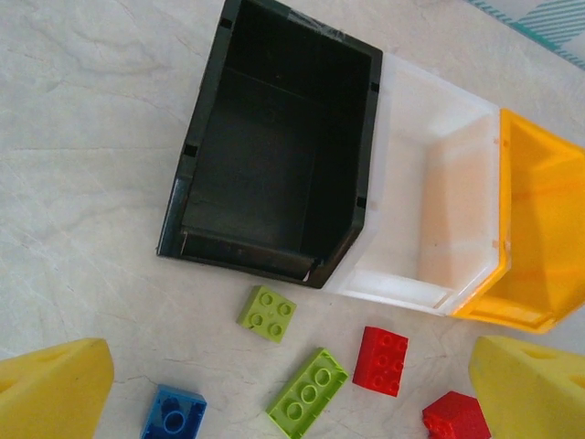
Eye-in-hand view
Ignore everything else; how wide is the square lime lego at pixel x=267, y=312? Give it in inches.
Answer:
Close to 1.4 inches.
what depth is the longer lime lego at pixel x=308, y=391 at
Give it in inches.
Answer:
Around 10.7 inches.
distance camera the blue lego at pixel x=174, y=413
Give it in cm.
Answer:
Close to 22.7 centimetres.
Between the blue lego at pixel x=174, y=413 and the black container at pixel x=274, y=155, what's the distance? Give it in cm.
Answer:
Best guess: 20.3 centimetres.
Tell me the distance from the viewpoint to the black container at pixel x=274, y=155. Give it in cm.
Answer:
The depth is 30.4 centimetres.
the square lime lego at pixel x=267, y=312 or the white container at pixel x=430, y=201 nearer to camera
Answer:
The square lime lego, by the look of it.
